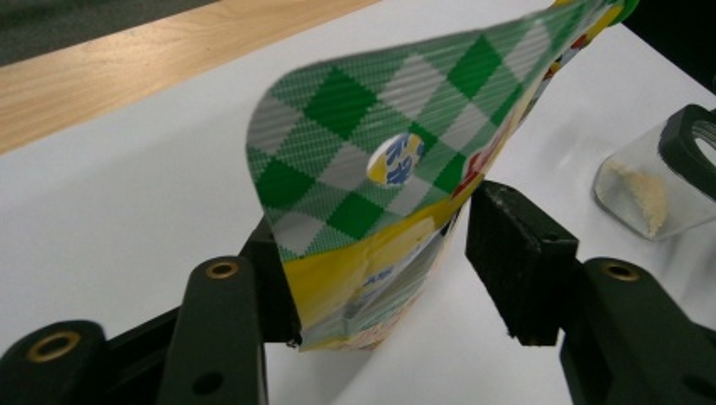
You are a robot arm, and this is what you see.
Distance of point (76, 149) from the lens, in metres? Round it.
Its depth is about 0.22 m.
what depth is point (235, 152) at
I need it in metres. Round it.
Roughly 0.25 m.
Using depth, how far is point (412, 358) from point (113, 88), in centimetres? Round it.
It's about 28 cm.
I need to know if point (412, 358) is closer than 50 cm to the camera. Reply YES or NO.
YES
